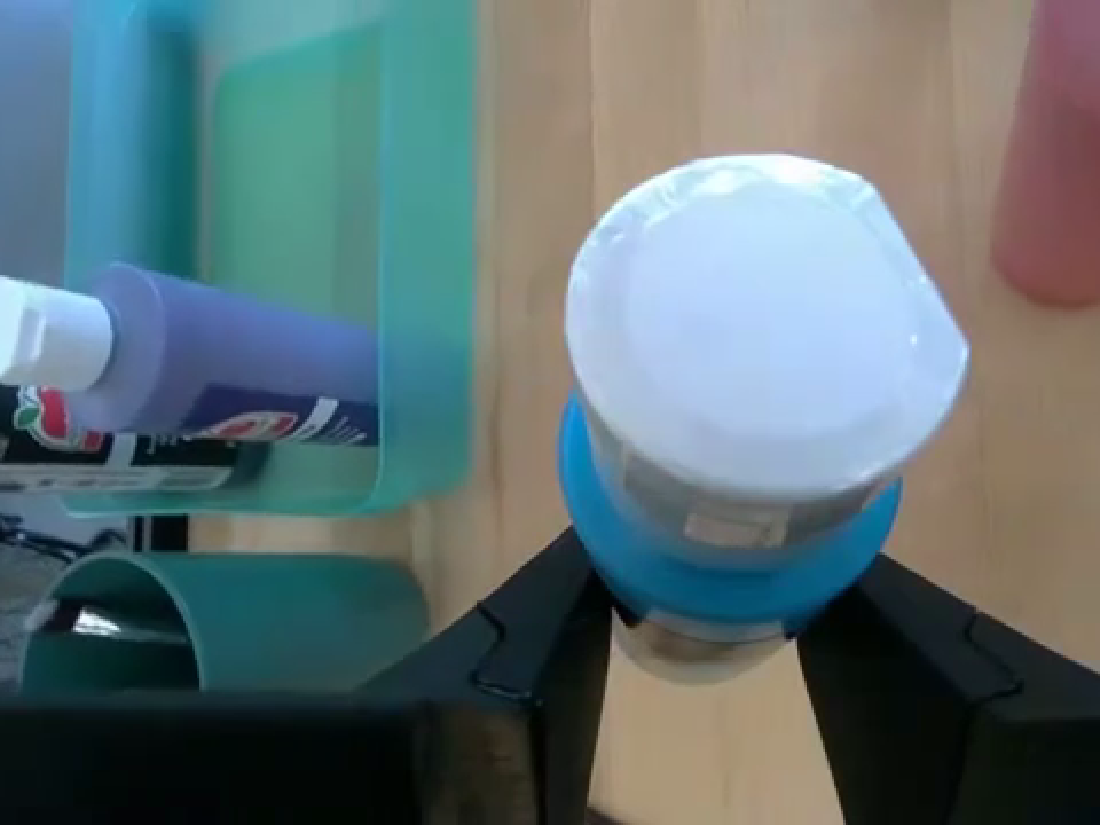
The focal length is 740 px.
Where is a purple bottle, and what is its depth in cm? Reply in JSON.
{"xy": [177, 358], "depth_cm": 20.9}
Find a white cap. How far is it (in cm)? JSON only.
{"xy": [35, 328], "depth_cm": 18.7}
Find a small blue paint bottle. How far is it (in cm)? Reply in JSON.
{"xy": [768, 351], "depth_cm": 4.7}
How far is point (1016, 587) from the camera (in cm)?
24.0
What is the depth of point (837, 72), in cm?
27.5
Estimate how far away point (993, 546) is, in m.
0.244
